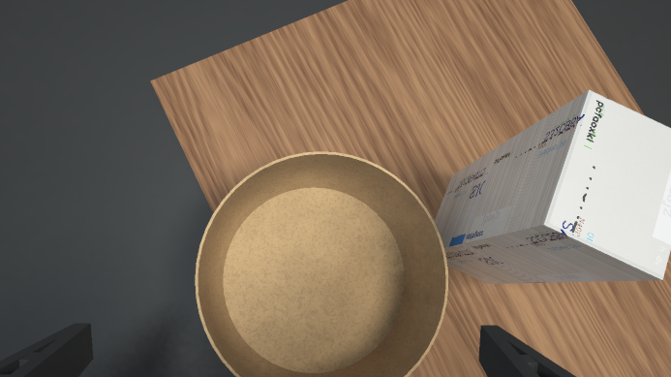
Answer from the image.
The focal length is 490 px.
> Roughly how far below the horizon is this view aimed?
76 degrees.
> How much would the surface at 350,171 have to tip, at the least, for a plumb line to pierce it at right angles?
86 degrees.
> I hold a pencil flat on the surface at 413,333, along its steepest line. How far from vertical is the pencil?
6 degrees.
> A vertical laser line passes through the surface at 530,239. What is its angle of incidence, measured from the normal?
90 degrees.
